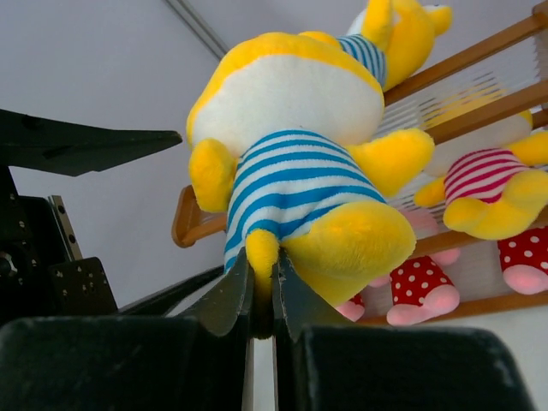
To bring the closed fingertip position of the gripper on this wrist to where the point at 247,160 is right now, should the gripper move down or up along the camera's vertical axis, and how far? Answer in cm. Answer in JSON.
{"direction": "up", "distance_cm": 4.4}

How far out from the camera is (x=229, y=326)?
0.221 feet

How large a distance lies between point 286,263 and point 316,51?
119mm

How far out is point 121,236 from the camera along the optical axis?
2.345 feet

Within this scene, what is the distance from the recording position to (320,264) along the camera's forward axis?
132mm

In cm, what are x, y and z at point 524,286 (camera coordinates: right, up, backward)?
(29.8, -9.3, -39.4)

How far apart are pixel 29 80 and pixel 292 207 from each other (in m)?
0.660

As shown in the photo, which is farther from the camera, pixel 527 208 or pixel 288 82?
pixel 527 208

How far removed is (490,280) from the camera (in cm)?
47.3

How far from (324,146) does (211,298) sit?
9.8 cm

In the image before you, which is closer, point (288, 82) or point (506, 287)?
point (288, 82)

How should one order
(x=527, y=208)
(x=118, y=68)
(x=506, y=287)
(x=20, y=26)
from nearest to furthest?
(x=527, y=208) → (x=506, y=287) → (x=20, y=26) → (x=118, y=68)

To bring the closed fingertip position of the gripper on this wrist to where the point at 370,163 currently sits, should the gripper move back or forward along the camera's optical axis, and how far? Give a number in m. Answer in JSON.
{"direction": "forward", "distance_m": 0.025}

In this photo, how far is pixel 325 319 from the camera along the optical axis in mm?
75

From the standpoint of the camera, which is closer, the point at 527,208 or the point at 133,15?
the point at 527,208

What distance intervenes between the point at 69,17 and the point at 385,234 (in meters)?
0.739

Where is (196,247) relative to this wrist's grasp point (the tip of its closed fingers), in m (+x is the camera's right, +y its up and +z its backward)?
(-0.191, -0.077, -0.693)

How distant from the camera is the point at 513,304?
1.441ft

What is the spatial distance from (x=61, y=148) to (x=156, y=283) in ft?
2.166

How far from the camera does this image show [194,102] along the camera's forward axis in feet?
2.639

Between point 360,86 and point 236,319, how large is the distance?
0.499 feet

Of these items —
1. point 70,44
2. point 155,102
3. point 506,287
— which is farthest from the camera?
point 155,102

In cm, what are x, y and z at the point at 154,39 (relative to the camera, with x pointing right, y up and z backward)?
(-26.1, 36.8, -72.6)

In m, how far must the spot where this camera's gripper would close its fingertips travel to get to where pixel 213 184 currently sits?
0.046

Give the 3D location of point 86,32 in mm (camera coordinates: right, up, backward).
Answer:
(-359, 338, -636)

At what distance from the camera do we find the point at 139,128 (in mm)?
721

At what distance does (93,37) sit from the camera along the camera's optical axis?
0.644 m
